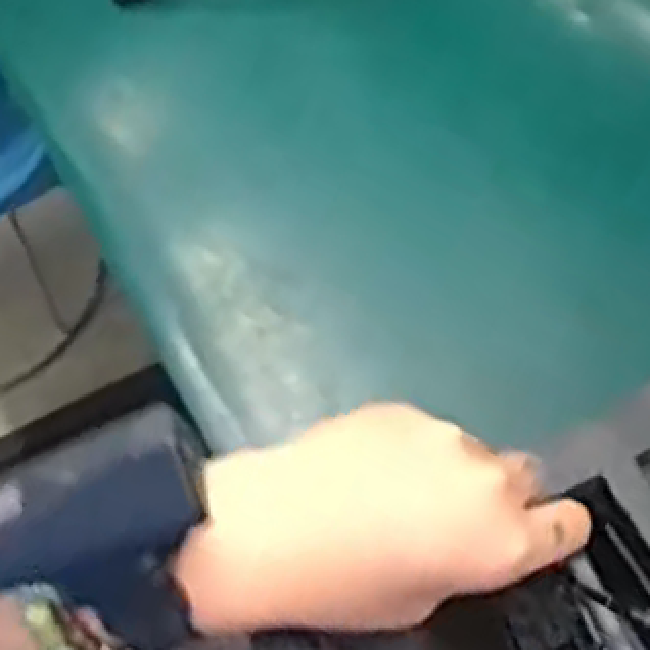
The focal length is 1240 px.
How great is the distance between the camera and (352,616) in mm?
413

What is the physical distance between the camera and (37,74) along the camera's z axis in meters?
0.736

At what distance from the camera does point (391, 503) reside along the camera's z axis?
0.411 meters

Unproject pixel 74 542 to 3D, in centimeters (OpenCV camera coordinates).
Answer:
(-7.0, 6.1, 35.1)

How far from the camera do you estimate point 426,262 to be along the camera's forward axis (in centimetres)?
69.8

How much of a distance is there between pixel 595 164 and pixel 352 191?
136 mm

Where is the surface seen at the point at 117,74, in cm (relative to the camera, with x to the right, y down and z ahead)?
(-12.5, -15.1, 73.7)

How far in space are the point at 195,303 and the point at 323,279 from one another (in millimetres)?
91

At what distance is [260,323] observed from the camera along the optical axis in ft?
2.104

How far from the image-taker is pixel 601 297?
2.220 ft

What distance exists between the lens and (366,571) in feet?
1.345

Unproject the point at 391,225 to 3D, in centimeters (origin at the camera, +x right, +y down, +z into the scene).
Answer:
(3.8, -5.7, 70.4)

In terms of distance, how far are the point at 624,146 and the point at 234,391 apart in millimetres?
259

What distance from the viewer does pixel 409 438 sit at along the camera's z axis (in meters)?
0.419

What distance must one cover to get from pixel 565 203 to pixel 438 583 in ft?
1.077

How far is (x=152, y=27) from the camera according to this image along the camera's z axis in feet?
2.450
